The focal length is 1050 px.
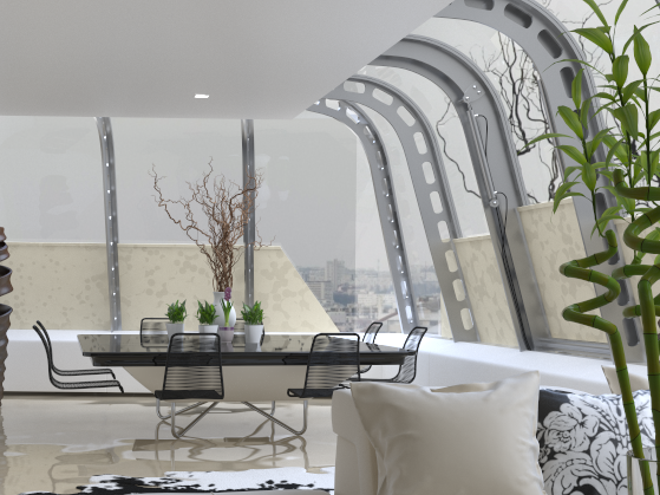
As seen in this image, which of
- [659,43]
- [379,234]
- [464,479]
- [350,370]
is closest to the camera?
[464,479]

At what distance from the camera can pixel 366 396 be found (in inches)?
129

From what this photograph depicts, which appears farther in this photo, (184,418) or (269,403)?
(269,403)

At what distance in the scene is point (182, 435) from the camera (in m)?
8.47

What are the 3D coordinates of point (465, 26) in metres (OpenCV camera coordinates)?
(1.02, -1.65, 7.98)

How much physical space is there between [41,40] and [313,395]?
3.10m

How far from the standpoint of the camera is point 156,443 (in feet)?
26.7

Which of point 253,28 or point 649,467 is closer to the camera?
point 649,467

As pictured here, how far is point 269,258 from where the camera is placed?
12.0 metres

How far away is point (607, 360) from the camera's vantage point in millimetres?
7461

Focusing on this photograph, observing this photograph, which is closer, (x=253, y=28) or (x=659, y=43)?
(x=659, y=43)

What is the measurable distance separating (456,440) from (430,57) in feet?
19.4

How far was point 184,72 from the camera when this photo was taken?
830 cm

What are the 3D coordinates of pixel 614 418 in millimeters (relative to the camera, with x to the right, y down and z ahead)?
(879, 528, 3193)

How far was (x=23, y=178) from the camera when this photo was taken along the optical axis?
38.8 feet

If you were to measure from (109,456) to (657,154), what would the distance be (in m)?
6.38

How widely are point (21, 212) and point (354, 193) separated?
376 centimetres

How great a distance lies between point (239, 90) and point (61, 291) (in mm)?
4247

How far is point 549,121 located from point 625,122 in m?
5.90

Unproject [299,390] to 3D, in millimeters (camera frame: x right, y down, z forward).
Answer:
(-230, 1074, 7818)

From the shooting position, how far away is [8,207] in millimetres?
11893

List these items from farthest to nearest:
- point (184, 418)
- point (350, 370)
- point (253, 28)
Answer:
point (184, 418) > point (350, 370) > point (253, 28)

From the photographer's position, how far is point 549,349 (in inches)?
337
